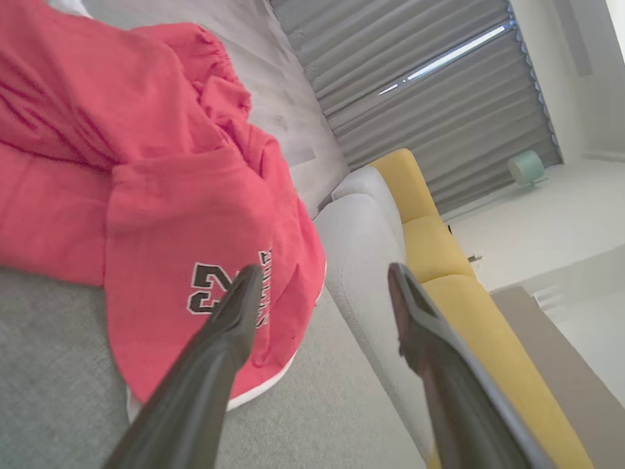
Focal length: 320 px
Point x=555, y=154 is at a depth of 3.2 m.
Relative to the camera, point x=512, y=19 sits at a depth of 2.9 m.
Between point x=561, y=157 and point x=619, y=429, the more distant from the lens is point x=561, y=157.
The distance between the lens and point x=461, y=25 is 3.0 m.
Point x=459, y=213 sits 3.3 m from the camera.
